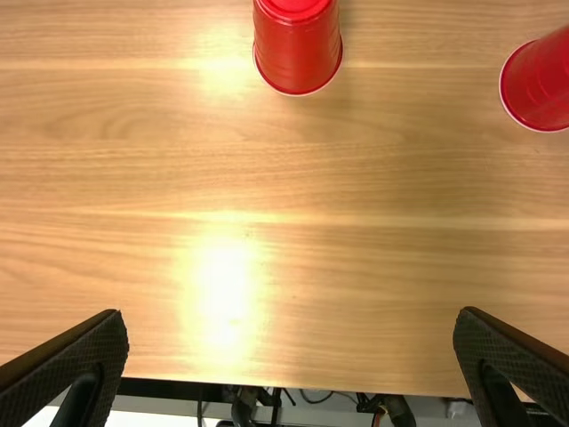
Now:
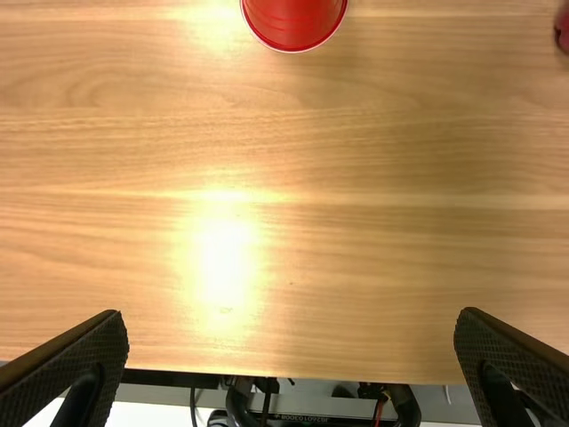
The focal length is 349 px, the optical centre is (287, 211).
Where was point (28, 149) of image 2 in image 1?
[64, 175]
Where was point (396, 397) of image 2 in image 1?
[392, 410]
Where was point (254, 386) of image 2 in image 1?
[258, 401]
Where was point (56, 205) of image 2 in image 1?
[85, 224]
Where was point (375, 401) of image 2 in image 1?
[372, 415]
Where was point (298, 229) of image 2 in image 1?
[300, 246]
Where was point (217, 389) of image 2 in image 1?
[223, 402]
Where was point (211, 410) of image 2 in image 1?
[217, 420]
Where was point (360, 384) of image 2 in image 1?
[359, 401]
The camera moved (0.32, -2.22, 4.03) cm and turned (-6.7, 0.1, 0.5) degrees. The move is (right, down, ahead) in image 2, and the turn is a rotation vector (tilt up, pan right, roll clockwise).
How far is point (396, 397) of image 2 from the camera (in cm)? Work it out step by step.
In image 1: (392, 410)
Lens distortion: small
With the camera's turn undone = (392, 410) rotated by (6.7, -0.1, -0.5) degrees = (387, 358)
Disparity in y = 358 - 397 = -39 px
Pixels from centre = 358 - 211 = 147 px
Depth = (focal length * move down - pixels from centre * move ahead) / disparity = (349 * (-2.22) - 147 * 4.03) / (-39) = (-774.78 - 592.41) / (-39) = -1367.19 / (-39) = 35.1 cm
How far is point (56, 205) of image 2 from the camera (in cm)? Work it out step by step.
In image 1: (85, 224)
Lens distortion: small
With the camera's turn undone = (85, 224) rotated by (6.7, -0.1, -0.5) degrees = (84, 185)
Disparity in x = 84 - 56 = 28 px
Pixels from centre = 84 - 287 = -203 px
Depth = (focal length * move right - pixels from centre * move ahead) / disparity = (349 * 0.32 - (-203) * 4.03) / 28 = (111.68 - (-818.09)) / 28 = 929.77 / 28 = 33.2 cm
